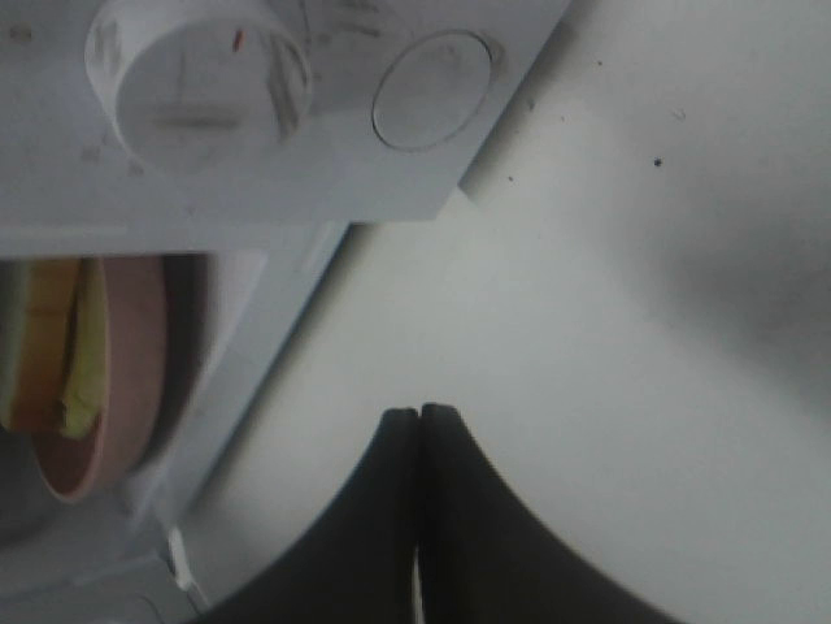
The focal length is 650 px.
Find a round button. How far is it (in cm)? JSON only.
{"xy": [431, 91], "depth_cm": 16.8}
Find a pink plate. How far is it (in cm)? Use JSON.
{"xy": [134, 377], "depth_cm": 27.7}
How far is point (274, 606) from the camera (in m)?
0.06
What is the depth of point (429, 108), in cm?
17.2
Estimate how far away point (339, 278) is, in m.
0.28
